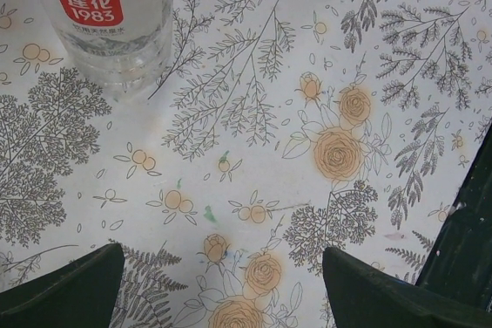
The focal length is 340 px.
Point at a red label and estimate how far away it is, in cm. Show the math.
Location: (103, 13)
Endpoints: (66, 13), (122, 13)
Span in pixels = 122 - 66 = 56 px
Real span ≈ 2.3 cm
Depth = focal length × real span / span in pixels = 340 × 2.3 / 56 = 14.0 cm
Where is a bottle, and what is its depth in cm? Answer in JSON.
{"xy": [116, 41], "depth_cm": 16.2}
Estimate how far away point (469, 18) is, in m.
0.286
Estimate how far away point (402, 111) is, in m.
0.271
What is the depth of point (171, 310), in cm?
23.2
